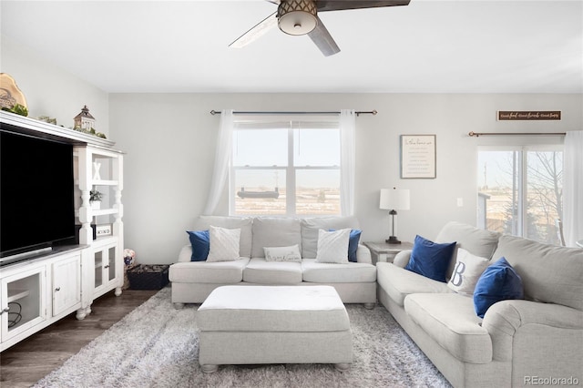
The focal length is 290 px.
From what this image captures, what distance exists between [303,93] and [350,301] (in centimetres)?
277

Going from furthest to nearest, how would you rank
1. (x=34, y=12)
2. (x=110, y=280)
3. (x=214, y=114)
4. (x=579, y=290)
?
(x=214, y=114) → (x=110, y=280) → (x=34, y=12) → (x=579, y=290)

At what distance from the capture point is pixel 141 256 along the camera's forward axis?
411cm

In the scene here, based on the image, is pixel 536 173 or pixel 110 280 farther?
pixel 536 173

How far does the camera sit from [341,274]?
3102 millimetres

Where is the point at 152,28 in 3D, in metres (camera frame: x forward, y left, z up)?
(2.44, 1.16, 1.38)

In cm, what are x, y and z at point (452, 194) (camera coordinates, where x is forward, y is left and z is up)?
(410, -226, -1)

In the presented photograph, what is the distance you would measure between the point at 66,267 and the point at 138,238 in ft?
4.80

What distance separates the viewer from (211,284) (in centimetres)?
310

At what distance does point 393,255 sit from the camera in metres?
3.47

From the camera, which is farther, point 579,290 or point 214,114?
point 214,114

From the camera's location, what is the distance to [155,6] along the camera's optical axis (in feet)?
7.06

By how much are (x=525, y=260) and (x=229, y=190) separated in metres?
3.29

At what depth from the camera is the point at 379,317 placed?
9.43 feet

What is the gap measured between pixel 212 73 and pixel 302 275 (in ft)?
8.26

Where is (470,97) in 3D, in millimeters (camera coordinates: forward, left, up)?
(4066, -2500, 1342)

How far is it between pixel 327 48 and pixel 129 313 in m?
3.06

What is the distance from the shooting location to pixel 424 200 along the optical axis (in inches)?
162

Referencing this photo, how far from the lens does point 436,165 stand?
13.4 feet

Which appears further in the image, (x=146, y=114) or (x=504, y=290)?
(x=146, y=114)

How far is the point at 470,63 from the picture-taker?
3.12 m

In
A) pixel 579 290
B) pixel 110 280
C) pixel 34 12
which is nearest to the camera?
pixel 579 290

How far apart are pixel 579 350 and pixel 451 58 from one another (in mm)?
2658
